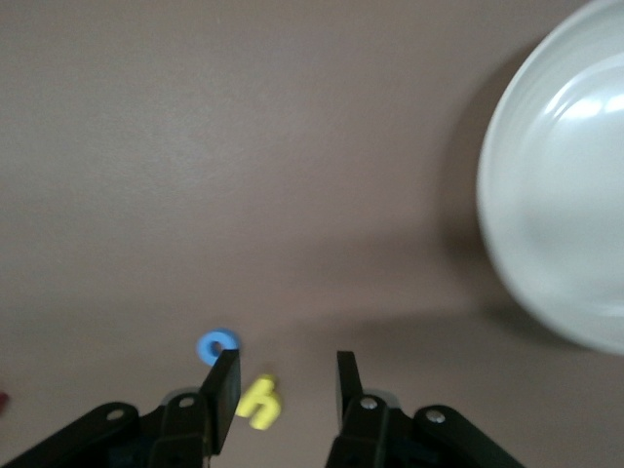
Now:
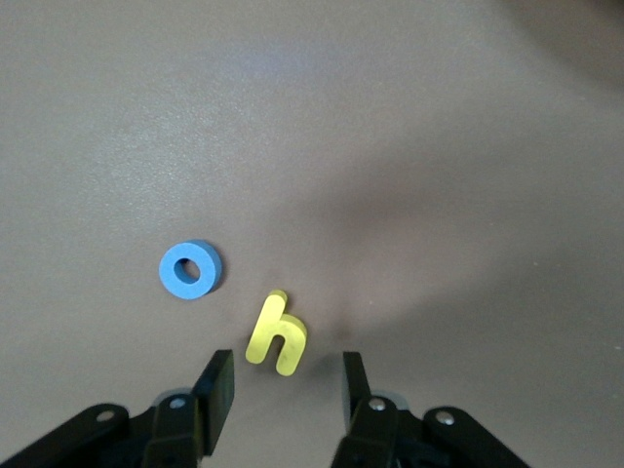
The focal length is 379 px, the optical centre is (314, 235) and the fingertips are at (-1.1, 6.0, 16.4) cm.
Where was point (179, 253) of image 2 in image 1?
[213, 338]
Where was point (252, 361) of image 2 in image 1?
[241, 415]
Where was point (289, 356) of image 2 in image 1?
[267, 419]
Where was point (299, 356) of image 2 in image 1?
[274, 420]
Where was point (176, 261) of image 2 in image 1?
[209, 342]
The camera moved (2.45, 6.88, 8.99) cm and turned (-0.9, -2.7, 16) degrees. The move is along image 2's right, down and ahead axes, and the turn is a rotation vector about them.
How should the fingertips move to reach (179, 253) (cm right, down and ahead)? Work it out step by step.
Match in image 1: (213, 338)
Lens distortion: small
Corrected for the turn = (213, 338) rotated by (0.9, 2.7, -16) degrees = (263, 352)
Parallax in y = 352 - 253 = 99 px
Pixels from centre = 352 - 235 = 117 px
Depth = (focal length × move down - pixels from centre × move ahead) / parallax = (379 × 6.88 - 117 × 8.99) / 99 = (2607.52 - 1051.83) / 99 = 1555.69 / 99 = 15.7 cm
Right of the camera = (x - centre x) × depth / focal length = (179 - 314) × 15.7 / 379 = -5.6 cm
Down from the camera = (y - centre y) × depth / focal length = (253 - 235) × 15.7 / 379 = 0.7 cm
Offset = (right, down, depth) - fingertips = (-5.6, 0.7, 15.7) - (-1.1, 6.0, 16.4) = (-4.5, -5.3, -0.7) cm
Between the fingers? no
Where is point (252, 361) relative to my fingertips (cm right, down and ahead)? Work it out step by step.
Match in image 1: (241, 415)
Lens distortion: small
Corrected for the turn = (241, 415) rotated by (0.9, 2.7, -16) degrees = (310, 417)
Parallax in x = 310 - 252 = 58 px
Pixels from centre = 310 - 314 = -4 px
Depth = (focal length × move right - pixels from centre × move ahead) / parallax = (379 × 2.45 - (-4) × 8.99) / 58 = (928.55 - (-35.96)) / 58 = 964.51 / 58 = 16.6 cm
Right of the camera = (x - centre x) × depth / focal length = (252 - 314) × 16.6 / 379 = -2.7 cm
Down from the camera = (y - centre y) × depth / focal length = (361 - 235) × 16.6 / 379 = 5.5 cm
Offset = (right, down, depth) - fingertips = (-2.7, 5.5, 16.6) - (-1.1, 6.0, 16.4) = (-1.6, -0.5, 0.2) cm
Between the fingers? yes
